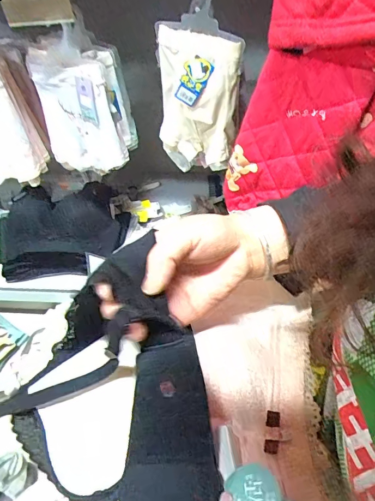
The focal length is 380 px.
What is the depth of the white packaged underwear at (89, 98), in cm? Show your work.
Opposite edges: (63, 39), (103, 175)
True size ≈ 25.6 cm
Size in the image = √((103 - 63)² + (175 - 39)²) = 142 px
Depth = focal length × true size / size in the image = 380 × 25.6 / 142 = 68.5 cm
